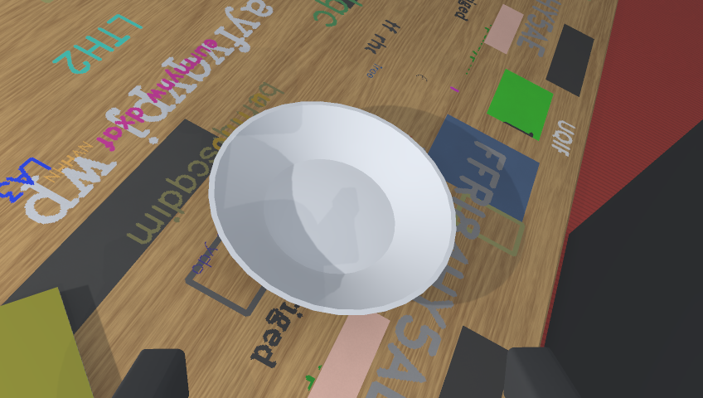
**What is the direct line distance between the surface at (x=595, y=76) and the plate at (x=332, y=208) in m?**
0.303 metres

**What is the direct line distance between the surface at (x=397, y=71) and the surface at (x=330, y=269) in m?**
0.185 metres

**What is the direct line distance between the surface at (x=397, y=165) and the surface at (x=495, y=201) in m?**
0.076 metres

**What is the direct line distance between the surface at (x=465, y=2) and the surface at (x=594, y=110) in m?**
1.132 metres

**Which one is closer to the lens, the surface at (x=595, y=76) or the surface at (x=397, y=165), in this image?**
the surface at (x=397, y=165)

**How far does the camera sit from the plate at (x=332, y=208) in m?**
0.326 metres

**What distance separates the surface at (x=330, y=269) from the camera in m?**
0.303 metres

